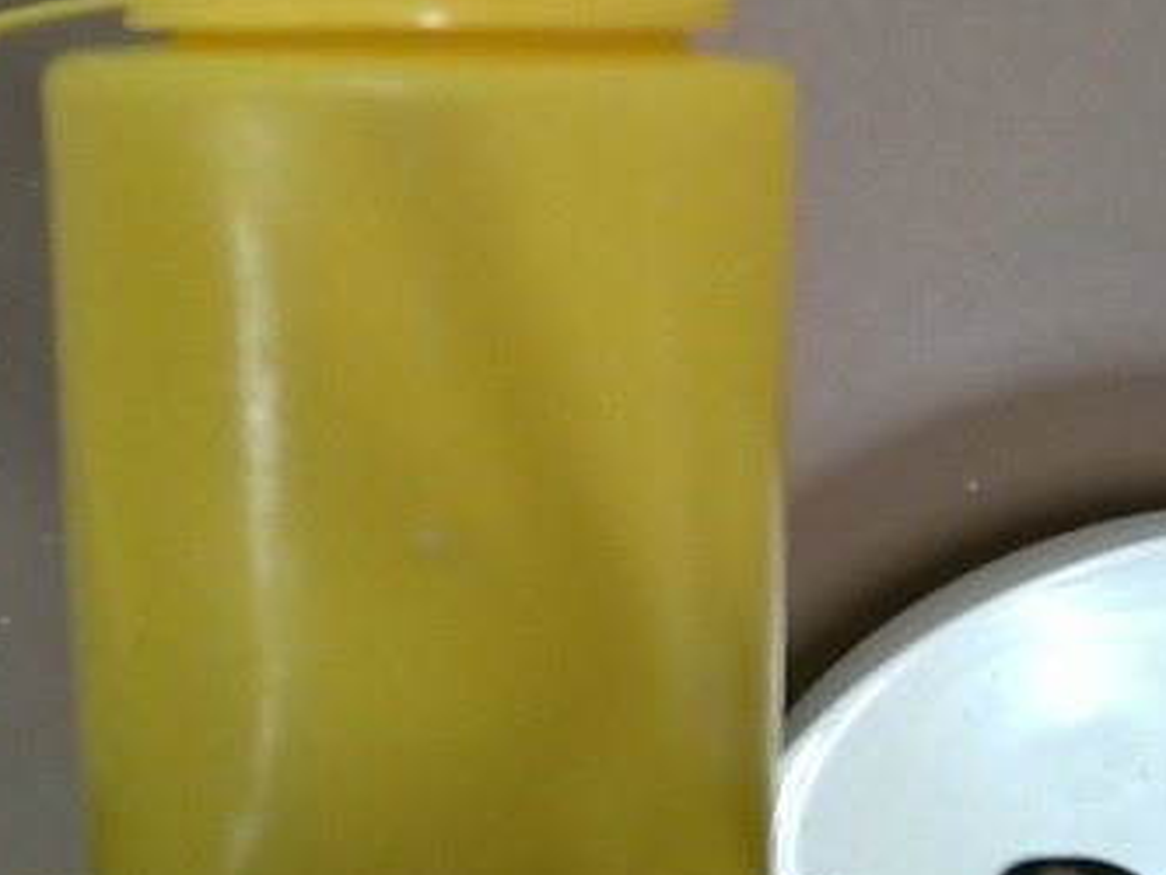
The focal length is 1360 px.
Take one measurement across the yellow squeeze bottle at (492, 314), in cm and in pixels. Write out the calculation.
Real size ≈ 4.7 cm
Endpoints: (62, 413), (789, 247)
Apparent size = √((789 - 62)² + (413 - 247)²) = 746 px
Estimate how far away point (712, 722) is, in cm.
8.8
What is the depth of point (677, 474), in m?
0.083
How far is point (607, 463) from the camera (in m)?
0.080
